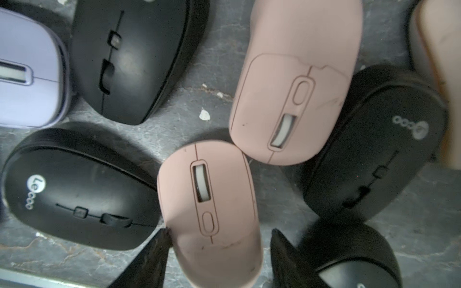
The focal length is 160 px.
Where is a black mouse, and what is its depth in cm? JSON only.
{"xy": [135, 41], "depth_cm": 8.0}
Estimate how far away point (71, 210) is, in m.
0.095
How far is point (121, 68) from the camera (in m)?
0.084
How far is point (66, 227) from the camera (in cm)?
9.9
